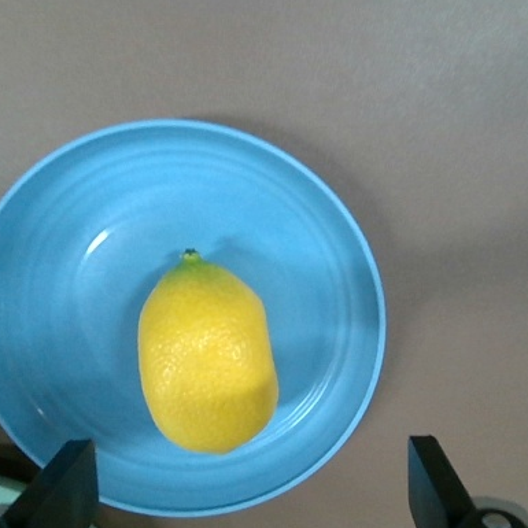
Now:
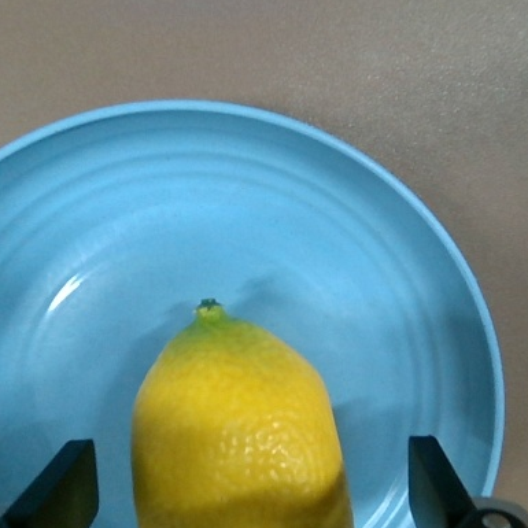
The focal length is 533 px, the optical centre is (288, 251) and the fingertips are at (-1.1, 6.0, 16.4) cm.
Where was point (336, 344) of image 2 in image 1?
[280, 283]
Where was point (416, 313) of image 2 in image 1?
[334, 264]
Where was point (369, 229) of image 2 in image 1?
[302, 206]
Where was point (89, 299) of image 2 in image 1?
[114, 246]
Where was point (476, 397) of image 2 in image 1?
[369, 322]
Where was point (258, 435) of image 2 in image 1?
[212, 330]
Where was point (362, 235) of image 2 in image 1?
[298, 210]
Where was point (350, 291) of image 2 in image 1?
[291, 247]
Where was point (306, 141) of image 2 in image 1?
[256, 148]
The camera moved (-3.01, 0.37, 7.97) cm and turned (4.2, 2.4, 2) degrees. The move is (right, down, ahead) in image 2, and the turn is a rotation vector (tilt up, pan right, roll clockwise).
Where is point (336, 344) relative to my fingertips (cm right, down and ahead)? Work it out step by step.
Match in image 1: (280, 283)
Lens distortion: small
Without the rotation = (280, 283) rotated by (-4.2, -2.4, -2) degrees = (259, 323)
Parallax in x = 259 - 336 = -77 px
Pixels from centre = 259 - 288 = -29 px
Depth = (focal length × move right - pixels from centre × move ahead) / parallax = (533 × (-3.01) - (-29) × 7.97) / (-77) = (-1604.33 - (-231.13)) / (-77) = -1373.2 / (-77) = 17.8 cm
Right of the camera = (x - centre x) × depth / focal length = (336 - 288) × 17.8 / 533 = 1.6 cm
Down from the camera = (y - centre y) × depth / focal length = (344 - 251) × 17.8 / 533 = 3.1 cm
From the fingertips = (right, down, depth) - fingertips = (1.6, 3.1, 17.8) - (-1.1, 6.0, 16.4) = (2.7, -2.9, 1.4) cm
Would the fingertips close on that exact spot? no
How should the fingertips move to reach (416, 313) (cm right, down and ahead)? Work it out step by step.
Match in image 1: (334, 264)
Lens distortion: small
Without the rotation = (334, 264) rotated by (-4.2, -2.4, -2) degrees = (313, 302)
Parallax in x = 313 - 416 = -103 px
Pixels from centre = 313 - 288 = 25 px
Depth = (focal length × move right - pixels from centre × move ahead) / parallax = (533 × (-3.01) - 25 × 7.97) / (-103) = (-1604.33 - 199.25) / (-103) = -1803.58 / (-103) = 17.5 cm
Right of the camera = (x - centre x) × depth / focal length = (416 - 288) × 17.5 / 533 = 4.2 cm
Down from the camera = (y - centre y) × depth / focal length = (313 - 251) × 17.5 / 533 = 2.0 cm
From the fingertips = (right, down, depth) - fingertips = (4.2, 2.0, 17.5) - (-1.1, 6.0, 16.4) = (5.3, -4.0, 1.1) cm
Would the fingertips close on that exact spot? no
